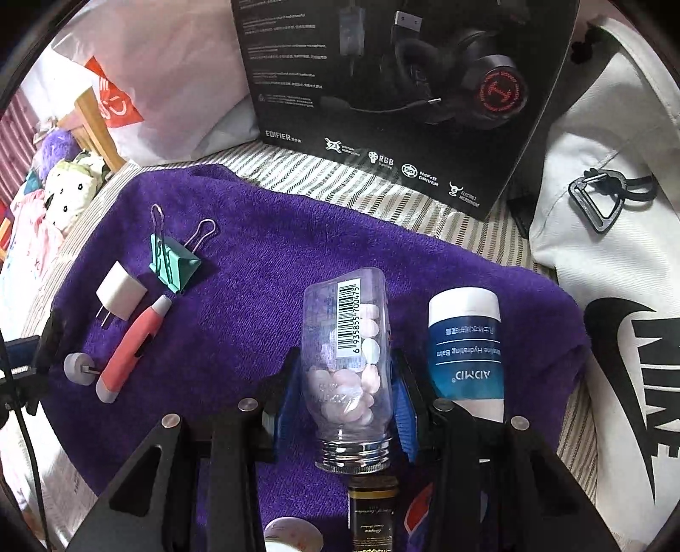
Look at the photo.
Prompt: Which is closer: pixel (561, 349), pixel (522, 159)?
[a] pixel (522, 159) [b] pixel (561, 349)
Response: [b] pixel (561, 349)

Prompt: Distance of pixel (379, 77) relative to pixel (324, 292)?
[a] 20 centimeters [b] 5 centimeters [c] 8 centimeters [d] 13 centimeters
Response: [d] 13 centimeters

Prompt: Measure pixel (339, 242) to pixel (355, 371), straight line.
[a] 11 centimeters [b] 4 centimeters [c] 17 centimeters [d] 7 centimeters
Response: [d] 7 centimeters

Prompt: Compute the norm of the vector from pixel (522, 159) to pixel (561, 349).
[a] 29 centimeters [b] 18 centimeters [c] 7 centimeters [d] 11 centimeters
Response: [d] 11 centimeters

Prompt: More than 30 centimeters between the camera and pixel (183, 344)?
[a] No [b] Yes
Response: [a] No

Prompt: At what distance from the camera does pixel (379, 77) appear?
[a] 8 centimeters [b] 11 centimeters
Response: [b] 11 centimeters

